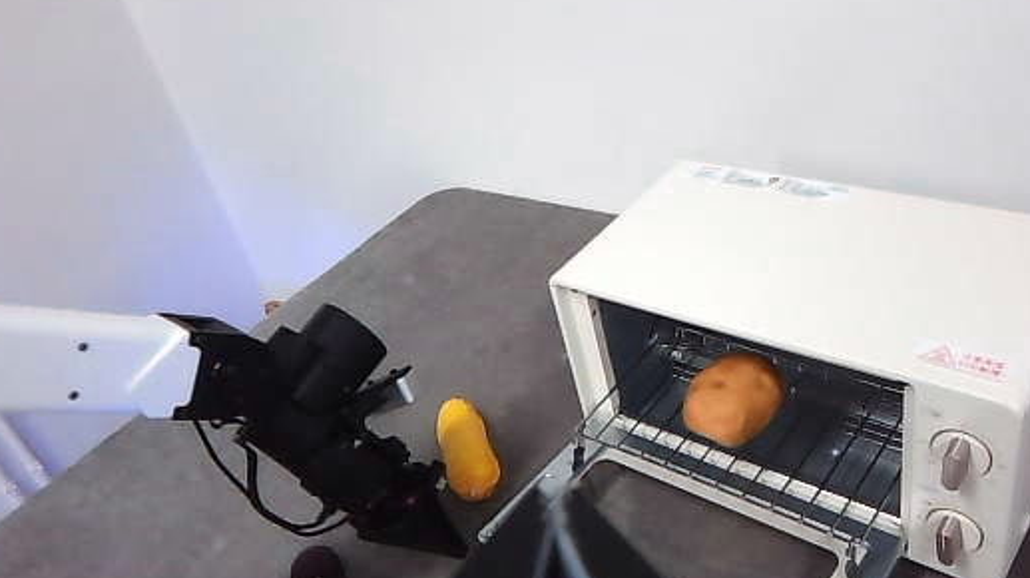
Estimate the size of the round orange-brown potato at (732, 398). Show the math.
Physical size ≈ 8.1 cm
Edges: (697, 434), (770, 360)
Size in pixels = √((770 - 697)² + (434 - 360)²) = 104 px
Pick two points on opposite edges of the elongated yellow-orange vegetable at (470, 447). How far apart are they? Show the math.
Physical size ≈ 4.4 cm
Edges: (443, 456), (489, 441)
Size in pixels = √((489 - 443)² + (456 - 441)²) = 48 px
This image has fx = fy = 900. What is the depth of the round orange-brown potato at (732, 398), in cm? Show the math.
Depth = focal length · physical size / size in pixels = 900 · 8.1 / 104 = 70.1 cm
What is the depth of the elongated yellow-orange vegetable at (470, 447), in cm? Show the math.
Depth = focal length · physical size / size in pixels = 900 · 4.4 / 48 = 82.5 cm
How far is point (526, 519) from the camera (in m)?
0.116
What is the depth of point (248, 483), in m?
0.814
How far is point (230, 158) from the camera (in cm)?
161.4
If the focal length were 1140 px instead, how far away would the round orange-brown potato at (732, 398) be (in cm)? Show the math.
Depth = focal length · physical size / size in pixels = 1140 · 8.1 / 104 = 88.8 cm
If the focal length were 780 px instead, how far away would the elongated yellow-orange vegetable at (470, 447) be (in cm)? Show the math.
Depth = focal length · physical size / size in pixels = 780 · 4.4 / 48 = 71.5 cm
